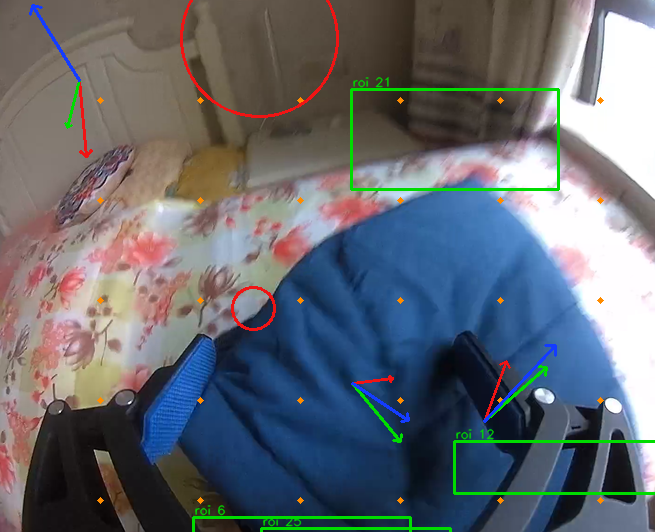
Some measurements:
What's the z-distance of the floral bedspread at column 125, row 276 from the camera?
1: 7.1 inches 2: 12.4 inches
2
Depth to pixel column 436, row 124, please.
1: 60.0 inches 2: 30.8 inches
2
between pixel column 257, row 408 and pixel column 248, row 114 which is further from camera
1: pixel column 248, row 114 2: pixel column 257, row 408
1
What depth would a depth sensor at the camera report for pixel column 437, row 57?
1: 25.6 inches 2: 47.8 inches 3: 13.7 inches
1
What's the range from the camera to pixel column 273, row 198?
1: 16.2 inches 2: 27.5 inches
1
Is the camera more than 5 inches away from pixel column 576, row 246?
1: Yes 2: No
1
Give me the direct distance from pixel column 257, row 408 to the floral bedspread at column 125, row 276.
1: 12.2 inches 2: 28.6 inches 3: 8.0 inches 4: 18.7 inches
1
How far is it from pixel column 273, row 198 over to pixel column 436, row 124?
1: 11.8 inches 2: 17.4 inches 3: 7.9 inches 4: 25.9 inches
4
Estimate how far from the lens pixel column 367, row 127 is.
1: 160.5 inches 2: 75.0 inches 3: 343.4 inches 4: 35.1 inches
4
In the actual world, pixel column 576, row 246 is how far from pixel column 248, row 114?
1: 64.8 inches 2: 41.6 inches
2
